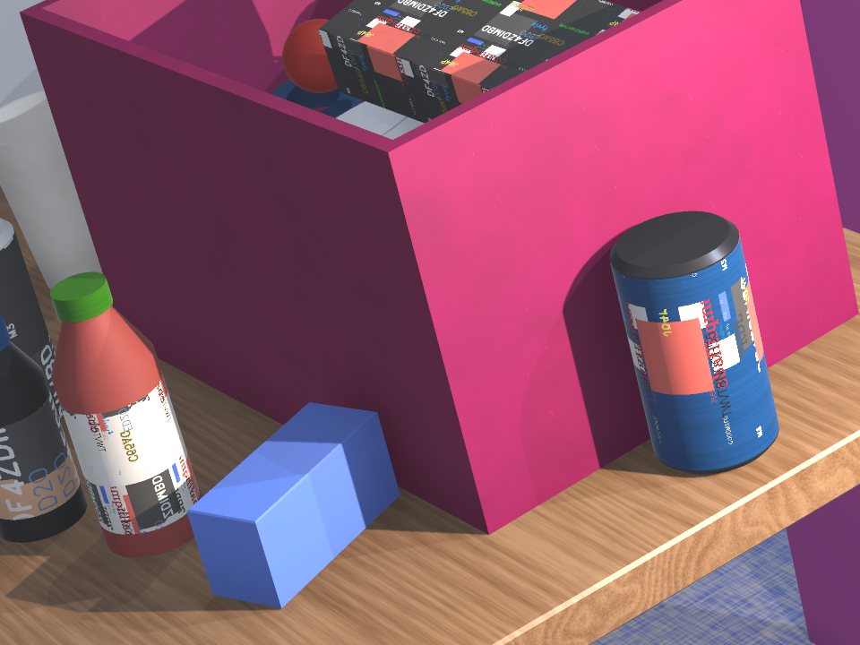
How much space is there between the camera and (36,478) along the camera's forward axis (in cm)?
161.3

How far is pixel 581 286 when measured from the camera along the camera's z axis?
4.978 ft

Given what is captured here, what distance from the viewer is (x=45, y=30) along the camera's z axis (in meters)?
1.702

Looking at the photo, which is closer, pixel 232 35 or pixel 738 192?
pixel 738 192

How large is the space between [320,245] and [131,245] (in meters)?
0.240

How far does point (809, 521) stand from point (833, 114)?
1.527 feet

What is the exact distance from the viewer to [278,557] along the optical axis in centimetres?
150.1

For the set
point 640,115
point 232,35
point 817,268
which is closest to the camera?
point 640,115

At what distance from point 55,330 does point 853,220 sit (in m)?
0.781

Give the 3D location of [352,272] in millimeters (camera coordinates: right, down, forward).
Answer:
(-39, -25, 1517)

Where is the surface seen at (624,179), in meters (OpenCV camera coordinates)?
(0.099, -0.073, 1.515)

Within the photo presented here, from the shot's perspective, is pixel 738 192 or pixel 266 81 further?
pixel 266 81

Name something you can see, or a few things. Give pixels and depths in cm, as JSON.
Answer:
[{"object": "bottle", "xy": [121, 422], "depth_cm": 154.8}]

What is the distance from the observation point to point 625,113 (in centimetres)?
150.4

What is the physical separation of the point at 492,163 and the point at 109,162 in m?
0.329

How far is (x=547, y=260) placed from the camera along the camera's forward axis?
1.500 m

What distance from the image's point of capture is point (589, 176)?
1.501 metres

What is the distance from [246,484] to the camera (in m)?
1.520
